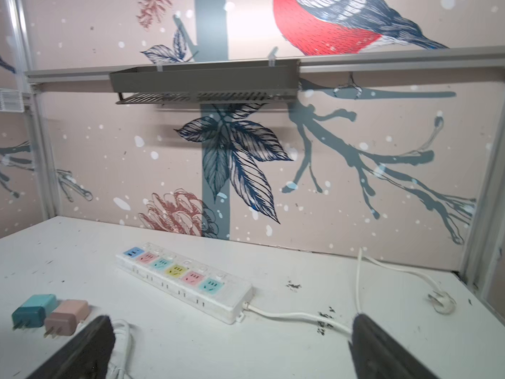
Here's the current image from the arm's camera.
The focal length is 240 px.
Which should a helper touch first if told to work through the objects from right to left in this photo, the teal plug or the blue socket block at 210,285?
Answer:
the blue socket block
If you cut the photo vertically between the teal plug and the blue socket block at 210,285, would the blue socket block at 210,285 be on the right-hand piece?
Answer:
yes
